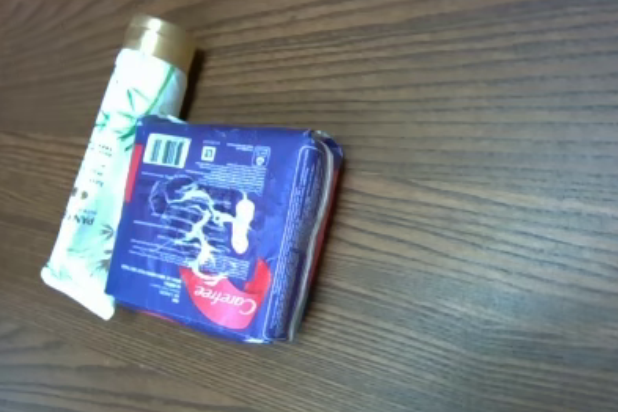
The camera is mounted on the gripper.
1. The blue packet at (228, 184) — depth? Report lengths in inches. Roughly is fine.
Approximately 11 in.
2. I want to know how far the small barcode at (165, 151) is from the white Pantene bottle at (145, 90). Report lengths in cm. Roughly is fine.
Approximately 6 cm.
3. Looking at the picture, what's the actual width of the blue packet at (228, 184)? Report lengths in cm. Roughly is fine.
Approximately 13 cm.
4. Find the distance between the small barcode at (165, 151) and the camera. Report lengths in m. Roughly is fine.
Approximately 0.31 m.
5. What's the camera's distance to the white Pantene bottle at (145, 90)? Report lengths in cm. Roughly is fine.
Approximately 34 cm.
